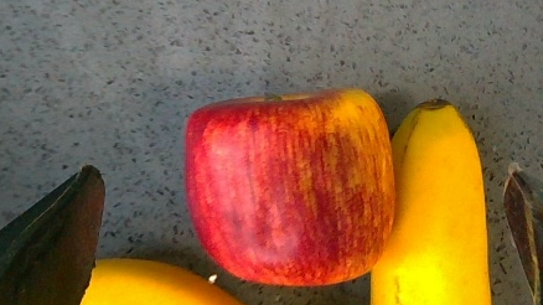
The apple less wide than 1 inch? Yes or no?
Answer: no
